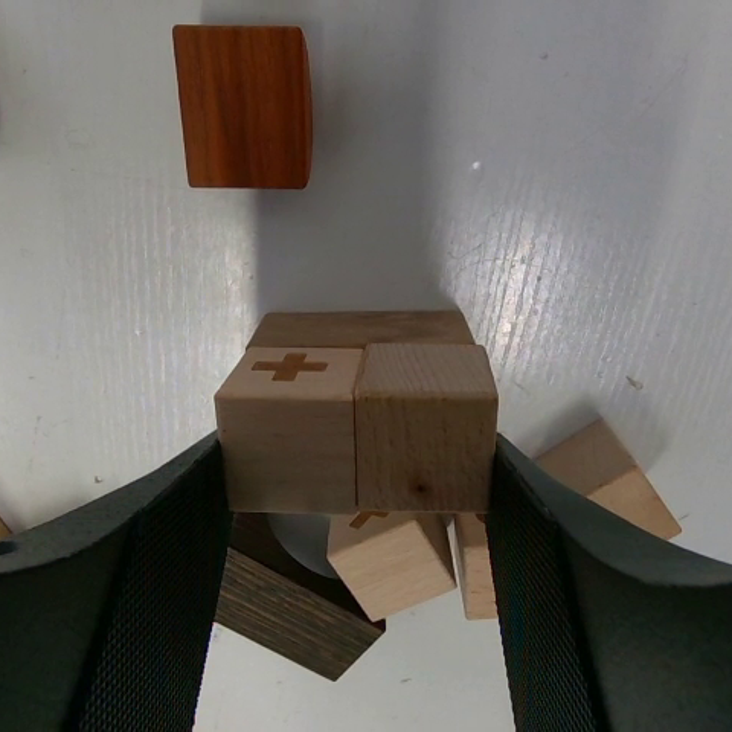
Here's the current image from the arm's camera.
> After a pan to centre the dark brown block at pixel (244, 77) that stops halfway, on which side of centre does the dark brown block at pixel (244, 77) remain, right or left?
Left.
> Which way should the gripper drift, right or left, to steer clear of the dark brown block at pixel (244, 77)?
Right.
